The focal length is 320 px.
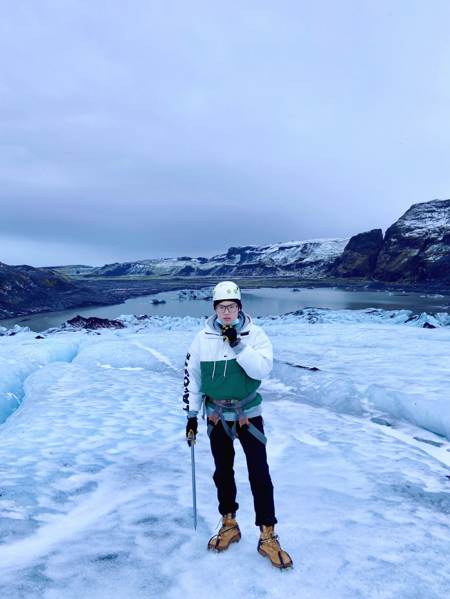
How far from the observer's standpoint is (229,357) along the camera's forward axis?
264 cm

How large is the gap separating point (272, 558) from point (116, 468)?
2486 millimetres

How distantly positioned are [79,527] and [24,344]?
559 inches

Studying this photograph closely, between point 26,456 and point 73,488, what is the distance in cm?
105

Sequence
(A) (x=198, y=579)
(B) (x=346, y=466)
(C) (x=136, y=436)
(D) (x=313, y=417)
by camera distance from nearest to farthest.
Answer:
1. (A) (x=198, y=579)
2. (B) (x=346, y=466)
3. (C) (x=136, y=436)
4. (D) (x=313, y=417)

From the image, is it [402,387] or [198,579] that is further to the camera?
[402,387]

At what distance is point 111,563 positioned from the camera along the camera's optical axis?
2471mm

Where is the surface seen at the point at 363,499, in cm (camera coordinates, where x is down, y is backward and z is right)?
(216, -349, 150)

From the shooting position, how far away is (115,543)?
2711mm

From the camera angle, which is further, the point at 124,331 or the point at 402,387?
the point at 124,331

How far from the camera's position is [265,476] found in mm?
2568

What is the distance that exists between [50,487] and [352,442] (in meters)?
4.24

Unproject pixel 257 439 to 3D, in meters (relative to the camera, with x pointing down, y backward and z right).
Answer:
(1.14, -2.64, 0.27)

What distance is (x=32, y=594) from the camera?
2.14m

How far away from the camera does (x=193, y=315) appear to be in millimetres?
52250

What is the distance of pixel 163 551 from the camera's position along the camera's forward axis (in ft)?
8.61

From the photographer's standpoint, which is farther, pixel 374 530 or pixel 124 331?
pixel 124 331

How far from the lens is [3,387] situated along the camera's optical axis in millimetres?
7934

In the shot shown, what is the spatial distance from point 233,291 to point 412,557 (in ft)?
8.52

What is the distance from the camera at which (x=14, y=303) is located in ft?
189

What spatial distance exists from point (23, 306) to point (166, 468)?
6549cm

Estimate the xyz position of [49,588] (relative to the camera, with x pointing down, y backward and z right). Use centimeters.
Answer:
(197, -220, -119)

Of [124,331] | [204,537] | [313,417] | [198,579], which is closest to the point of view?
[198,579]
